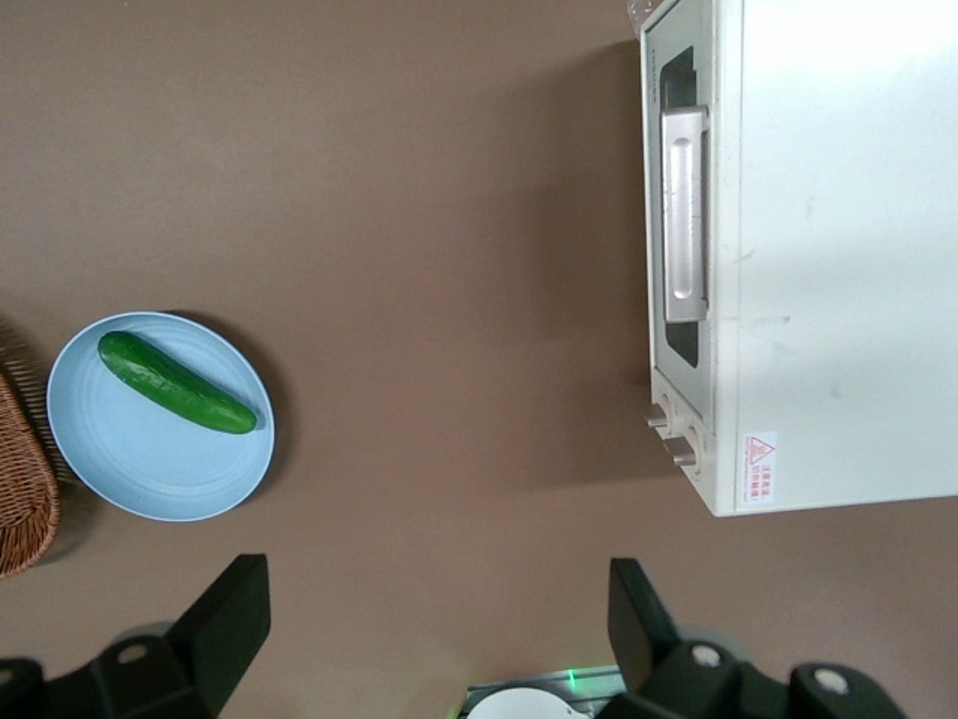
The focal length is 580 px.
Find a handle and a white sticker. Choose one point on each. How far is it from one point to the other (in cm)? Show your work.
Handle: pixel (683, 126), depth ≈ 34.8 cm
White sticker: pixel (759, 448), depth ≈ 39.2 cm
Offset in the image plane ≈ 21.3 cm
Depth offset = 39.2 - 34.8 = 4.4 cm
Straight-line distance = √(offset in the image plane² + depth offset²) = √(21.3² + 4.4²) = 21.7 cm
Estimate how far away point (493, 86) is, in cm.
51.1
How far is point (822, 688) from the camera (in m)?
0.09
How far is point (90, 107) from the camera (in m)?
0.51
